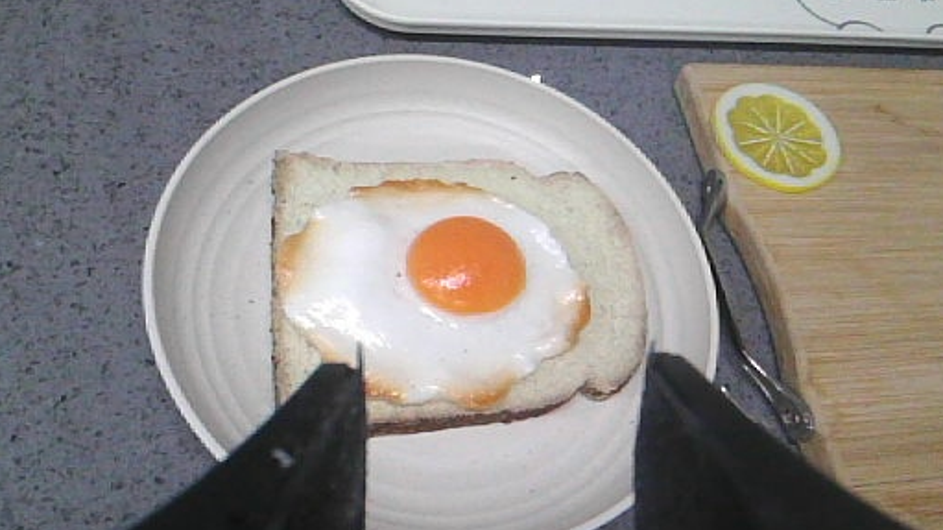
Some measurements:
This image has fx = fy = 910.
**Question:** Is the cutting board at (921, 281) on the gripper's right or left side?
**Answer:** right

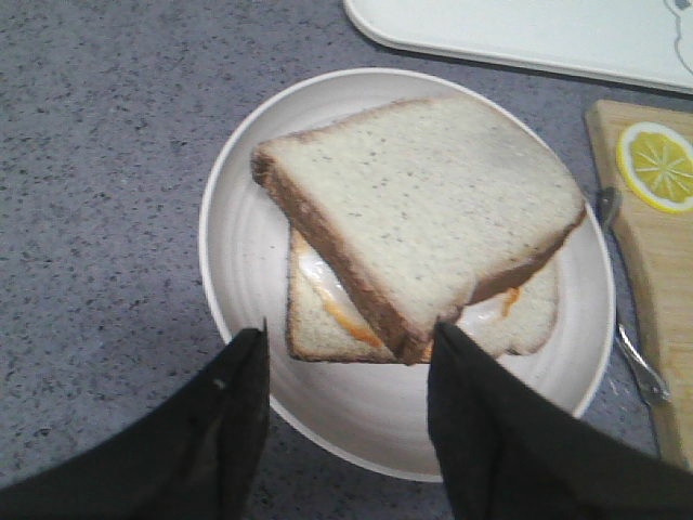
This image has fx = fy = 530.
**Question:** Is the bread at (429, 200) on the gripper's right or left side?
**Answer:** right

